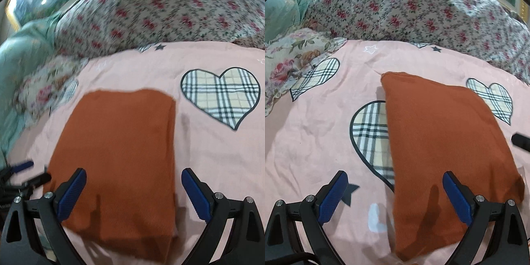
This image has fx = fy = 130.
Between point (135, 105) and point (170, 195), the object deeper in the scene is point (135, 105).
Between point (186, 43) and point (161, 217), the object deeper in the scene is point (186, 43).
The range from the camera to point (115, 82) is 0.365 m.
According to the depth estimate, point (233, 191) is 0.105 m from the camera.
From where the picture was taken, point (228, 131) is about 0.161 m away.
